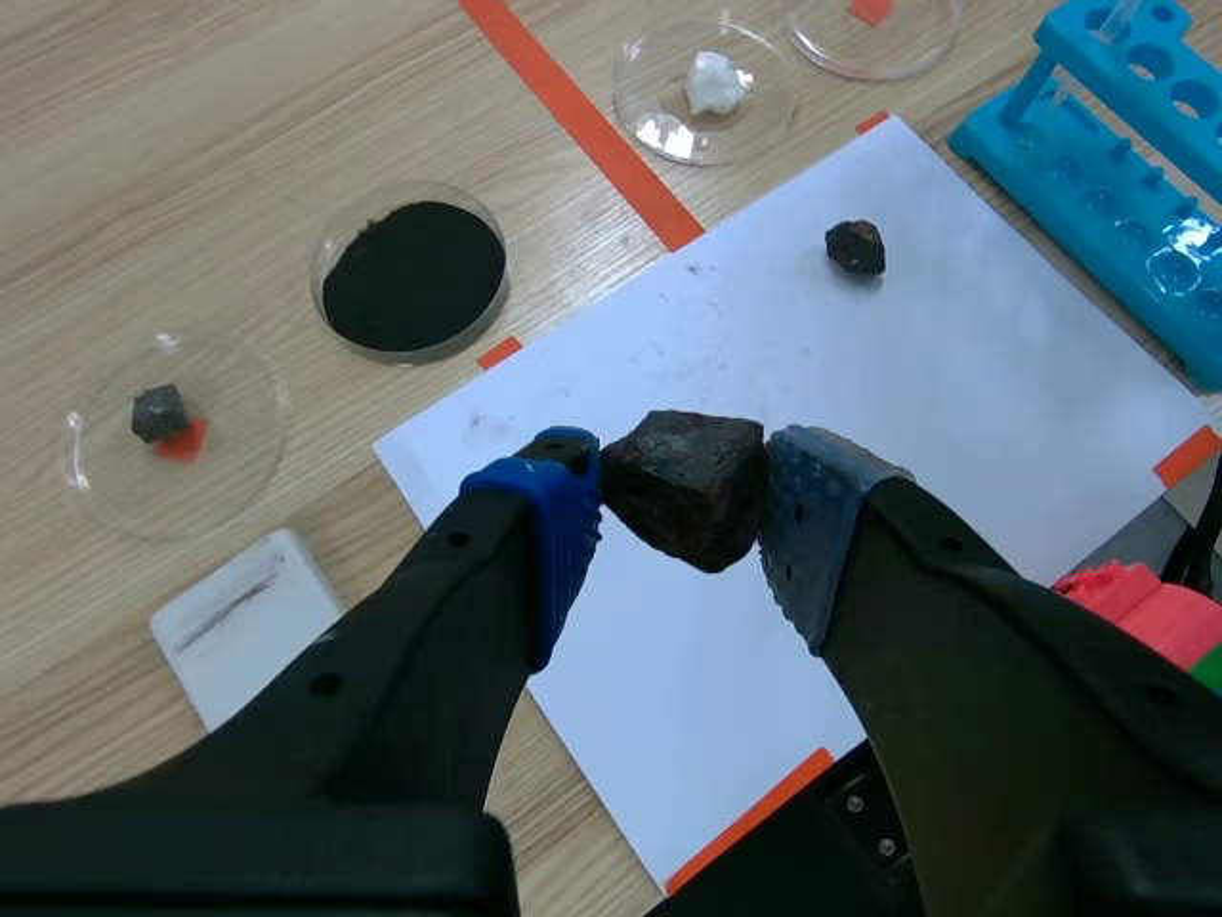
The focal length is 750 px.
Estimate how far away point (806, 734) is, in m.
0.28
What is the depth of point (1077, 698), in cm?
7.4
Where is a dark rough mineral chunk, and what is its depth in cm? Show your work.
Position in the image: (684, 478)
Opposite edges: (602, 480), (763, 501)
Span in pixels = √((763 − 602)² + (501 − 480)²) = 162 px
Actual span ≈ 3.1 cm
Distance from the camera = focal length × actual span ÷ span in pixels = 750 × 3.1 ÷ 162 = 14.4 cm
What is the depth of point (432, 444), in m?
0.32
